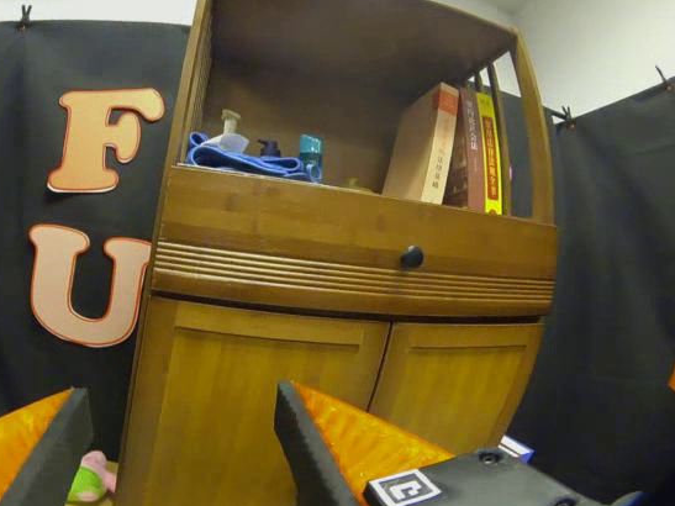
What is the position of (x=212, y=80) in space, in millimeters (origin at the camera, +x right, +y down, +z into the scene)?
(-244, -418, 737)

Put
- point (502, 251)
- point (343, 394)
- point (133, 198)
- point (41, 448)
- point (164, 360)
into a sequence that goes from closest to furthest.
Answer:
1. point (41, 448)
2. point (164, 360)
3. point (343, 394)
4. point (502, 251)
5. point (133, 198)

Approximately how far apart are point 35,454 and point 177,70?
3.415ft

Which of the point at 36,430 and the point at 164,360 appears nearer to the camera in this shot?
the point at 36,430

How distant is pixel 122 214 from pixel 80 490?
2.376 feet

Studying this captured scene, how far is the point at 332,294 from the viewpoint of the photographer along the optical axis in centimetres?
43.1

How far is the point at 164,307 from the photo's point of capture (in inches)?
14.98

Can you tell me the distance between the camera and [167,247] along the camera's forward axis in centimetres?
37.9

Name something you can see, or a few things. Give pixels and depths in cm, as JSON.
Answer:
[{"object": "teal bottle", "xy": [310, 152], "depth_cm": 65.8}, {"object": "crumpled blue cloth", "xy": [249, 159], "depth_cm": 49.4}, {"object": "tan book", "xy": [423, 143], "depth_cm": 69.6}]

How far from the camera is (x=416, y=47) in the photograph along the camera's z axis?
71.8 centimetres

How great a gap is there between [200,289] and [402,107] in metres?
0.72

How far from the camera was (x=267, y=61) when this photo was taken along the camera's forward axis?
2.551 ft

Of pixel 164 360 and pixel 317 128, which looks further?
pixel 317 128

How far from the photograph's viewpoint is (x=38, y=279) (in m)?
0.73

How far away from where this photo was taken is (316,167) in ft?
1.73

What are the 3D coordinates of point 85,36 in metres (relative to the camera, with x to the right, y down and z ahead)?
(-0.658, -0.707, 0.786)

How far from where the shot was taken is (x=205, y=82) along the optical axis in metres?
0.67

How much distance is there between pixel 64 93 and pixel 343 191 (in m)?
0.85
